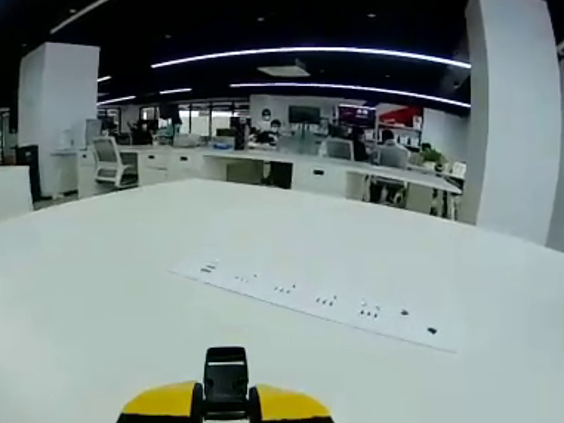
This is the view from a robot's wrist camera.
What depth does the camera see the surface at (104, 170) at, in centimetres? approximately 304.2 centimetres
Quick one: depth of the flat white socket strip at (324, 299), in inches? approximately 11.0 inches
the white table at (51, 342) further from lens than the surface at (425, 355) nope
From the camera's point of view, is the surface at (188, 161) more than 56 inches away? yep
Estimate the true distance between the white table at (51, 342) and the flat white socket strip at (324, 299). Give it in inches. approximately 9.3 inches
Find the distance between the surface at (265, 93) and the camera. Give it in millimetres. approximately 4925 millimetres
